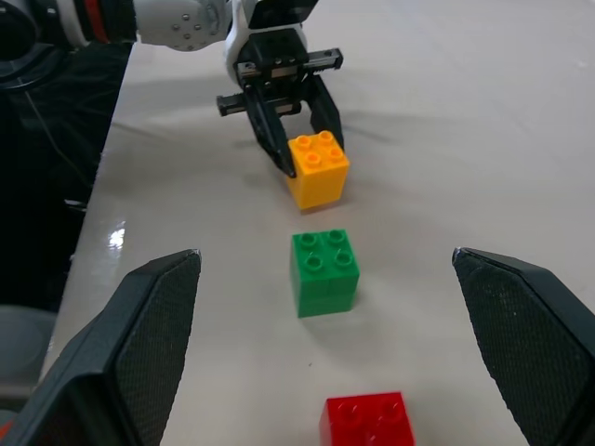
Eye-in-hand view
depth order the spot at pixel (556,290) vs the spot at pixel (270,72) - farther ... The spot at pixel (270,72)
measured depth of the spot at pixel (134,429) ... 6 centimetres
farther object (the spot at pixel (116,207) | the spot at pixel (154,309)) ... The spot at pixel (116,207)
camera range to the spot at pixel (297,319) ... 21 centimetres
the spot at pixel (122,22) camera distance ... 28 centimetres
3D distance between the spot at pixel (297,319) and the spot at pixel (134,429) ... 15 centimetres
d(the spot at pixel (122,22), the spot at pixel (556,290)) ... 32 centimetres
